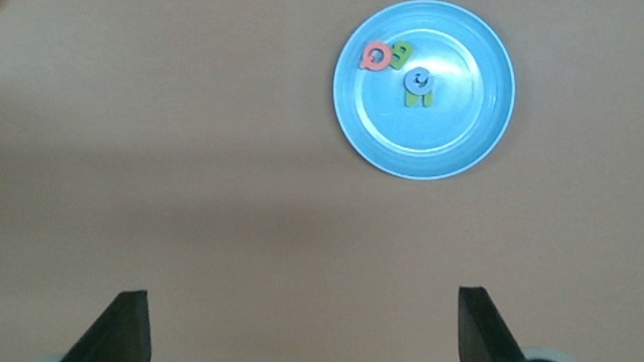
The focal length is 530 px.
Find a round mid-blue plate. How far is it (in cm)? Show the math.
Pixel: (423, 90)
Opposite edges: (334, 89), (514, 89)
Apparent size = 514 - 334 = 180 px
True size ≈ 19.7 cm
Depth = focal length · true size / apparent size = 530 · 19.7 / 180 = 58.0 cm
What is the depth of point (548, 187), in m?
0.59
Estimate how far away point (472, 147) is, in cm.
58.0
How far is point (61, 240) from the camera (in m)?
0.64
